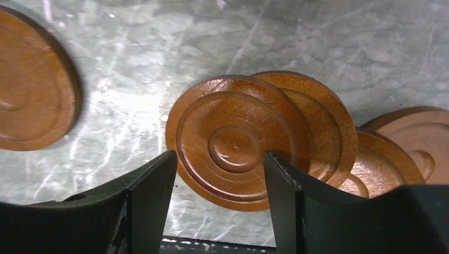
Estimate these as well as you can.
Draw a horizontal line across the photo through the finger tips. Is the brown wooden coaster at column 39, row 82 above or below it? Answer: above
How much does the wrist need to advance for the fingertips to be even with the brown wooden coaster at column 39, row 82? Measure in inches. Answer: 1.9 inches
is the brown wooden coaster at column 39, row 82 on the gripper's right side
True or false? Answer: false
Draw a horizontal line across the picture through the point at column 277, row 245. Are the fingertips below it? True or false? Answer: false
